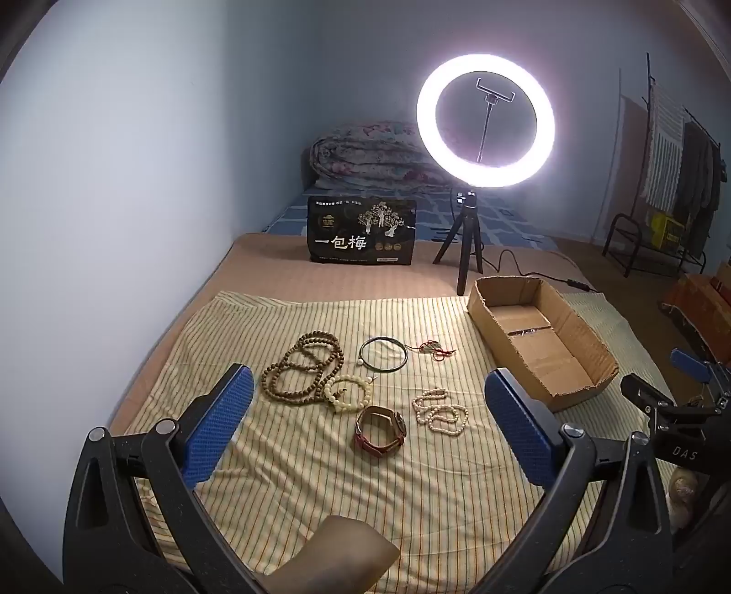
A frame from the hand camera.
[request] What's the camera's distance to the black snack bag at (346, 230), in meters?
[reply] 0.595 m
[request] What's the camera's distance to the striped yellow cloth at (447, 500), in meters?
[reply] 0.222 m
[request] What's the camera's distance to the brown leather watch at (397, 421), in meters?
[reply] 0.291 m
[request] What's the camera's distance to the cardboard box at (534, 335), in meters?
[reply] 0.426 m
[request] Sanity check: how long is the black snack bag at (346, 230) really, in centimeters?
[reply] 23.1 cm
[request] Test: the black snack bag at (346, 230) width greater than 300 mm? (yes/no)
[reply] no
